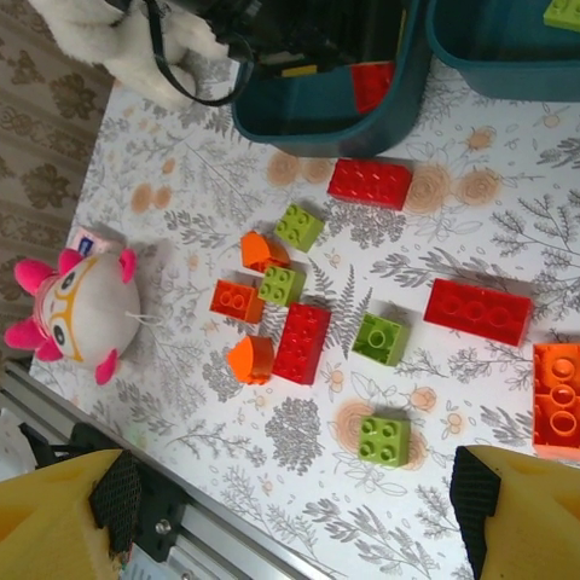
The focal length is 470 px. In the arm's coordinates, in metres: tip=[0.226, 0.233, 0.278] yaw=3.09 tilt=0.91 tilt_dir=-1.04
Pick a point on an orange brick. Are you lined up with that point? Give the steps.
Orange brick: pixel (566, 401)
Where the gripper would land if lowered vertically: (529, 433)
Offset right in the picture ≈ 0.026 m
Offset up in the picture ≈ 0.017 m
Picture right, in the arm's axes = (cos(yaw), sin(yaw)) = (cos(3.09), sin(3.09)) = (-0.999, 0.052)
Picture up, in the arm's axes = (-sin(yaw), cos(yaw)) = (-0.052, -0.999)
Move = offset right × picture right + offset up × picture up = 0.026 × (-0.999, 0.052) + 0.017 × (-0.052, -0.999) = (-0.027, -0.016) m
Goal = tip + move = (0.226, 0.233) + (-0.027, -0.016) = (0.199, 0.217) m
Distance to move = √((-0.027)² + (-0.016)²) = 0.031 m
Lined up (within 0.02 m)? 0.031 ≥ 0.02, so no
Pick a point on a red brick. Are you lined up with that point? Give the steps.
Red brick: pixel (301, 341)
Where the gripper would land if lowered vertically: (529, 433)
Offset right in the picture ≈ -0.158 m
Offset up in the picture ≈ 0.074 m
Picture right, in the arm's axes = (cos(yaw), sin(yaw)) = (cos(3.09), sin(3.09)) = (-0.999, 0.052)
Picture up, in the arm's axes = (-sin(yaw), cos(yaw)) = (-0.052, -0.999)
Move = offset right × picture right + offset up × picture up = -0.158 × (-0.999, 0.052) + 0.074 × (-0.052, -0.999) = (0.154, -0.082) m
Goal = tip + move = (0.226, 0.233) + (0.154, -0.082) = (0.380, 0.151) m
Distance to move = √(0.154² + (-0.082)²) = 0.174 m
Lined up (within 0.02 m)? 0.174 ≥ 0.02, so no
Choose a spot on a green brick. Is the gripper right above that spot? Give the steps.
Green brick: pixel (383, 441)
Where the gripper would land if lowered vertically: (529, 433)
Offset right in the picture ≈ -0.092 m
Offset up in the picture ≈ -0.005 m
Picture right, in the arm's axes = (cos(yaw), sin(yaw)) = (cos(3.09), sin(3.09)) = (-0.999, 0.052)
Picture up, in the arm's axes = (-sin(yaw), cos(yaw)) = (-0.052, -0.999)
Move = offset right × picture right + offset up × picture up = -0.092 × (-0.999, 0.052) + (-0.005) × (-0.052, -0.999) = (0.092, 0.000) m
Goal = tip + move = (0.226, 0.233) + (0.092, 0.000) = (0.318, 0.233) m
Distance to move = √(0.092² + 0.000²) = 0.092 m
Lined up (within 0.02 m)? 0.092 ≥ 0.02, so no
